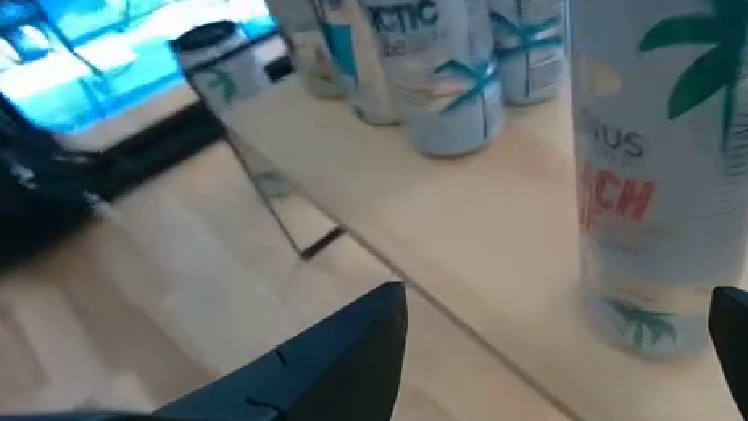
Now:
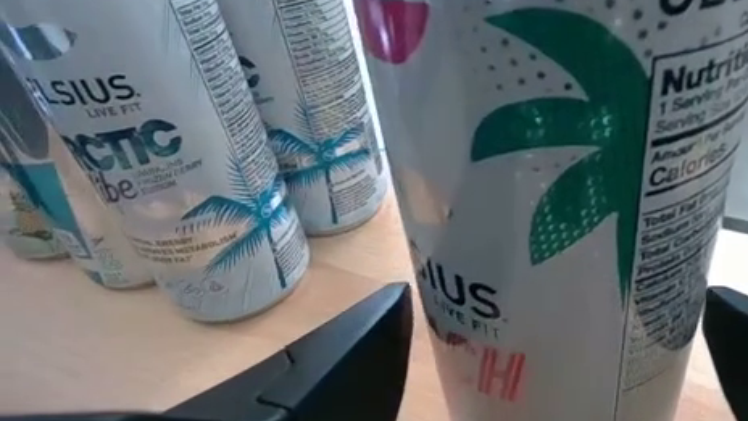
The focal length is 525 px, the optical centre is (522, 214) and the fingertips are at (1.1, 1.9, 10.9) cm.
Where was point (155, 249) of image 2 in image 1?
[407, 95]
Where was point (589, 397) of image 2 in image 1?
[693, 213]
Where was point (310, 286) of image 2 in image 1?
[503, 140]
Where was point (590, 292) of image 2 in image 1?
[702, 141]
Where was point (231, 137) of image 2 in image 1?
[468, 16]
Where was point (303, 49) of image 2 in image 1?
out of view
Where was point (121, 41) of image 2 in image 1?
out of view
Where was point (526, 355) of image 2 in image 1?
[655, 184]
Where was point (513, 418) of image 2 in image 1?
[637, 233]
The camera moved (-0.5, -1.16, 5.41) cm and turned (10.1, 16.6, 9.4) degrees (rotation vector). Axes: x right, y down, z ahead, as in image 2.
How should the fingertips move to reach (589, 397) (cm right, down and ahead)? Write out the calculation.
Match in image 1: (693, 213)
Lens distortion: small
With the camera's turn undone = (693, 213) rotated by (-10.1, -16.6, -9.4) degrees = (542, 290)
Shift in y = 290 - 397 = -107 px
Pixels from centre = 290 - 214 = 76 px
Depth = (focal length * move down - pixels from centre * move ahead) / shift = (525 * (-1.16) - 76 * 5.41) / (-107) = (-609 - 411.16) / (-107) = -1020.16 / (-107) = 9.5 cm
Right of the camera = (x - centre x) * depth / focal length = (589 - 522) * 9.5 / 525 = 1.2 cm
Down from the camera = (y - centre y) * depth / focal length = (397 - 214) * 9.5 / 525 = 3.3 cm
From the fingertips = (right, down, depth) - fingertips = (1.2, 3.3, 9.5) - (1.1, 1.9, 10.9) = (0.1, 1.4, -1.4) cm
If I closed now, would that point be between the fingertips? yes
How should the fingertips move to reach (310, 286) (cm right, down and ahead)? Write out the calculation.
Match in image 1: (503, 140)
Lens distortion: small
With the camera's turn undone = (503, 140) rotated by (-10.1, -16.6, -9.4) degrees = (341, 249)
Shift in y = 249 - 286 = -37 px
Pixels from centre = 249 - 214 = 35 px
Depth = (focal length * move down - pixels from centre * move ahead) / shift = (525 * (-1.16) - 35 * 5.41) / (-37) = (-609 - 189.35) / (-37) = -798.35 / (-37) = 21.6 cm
Right of the camera = (x - centre x) * depth / focal length = (310 - 522) * 21.6 / 525 = -8.7 cm
Down from the camera = (y - centre y) * depth / focal length = (286 - 214) * 21.6 / 525 = 3.0 cm
From the fingertips = (right, down, depth) - fingertips = (-8.7, 3.0, 21.6) - (1.1, 1.9, 10.9) = (-9.8, 1.1, 10.7) cm
If I closed now, would that point be between the fingertips? no
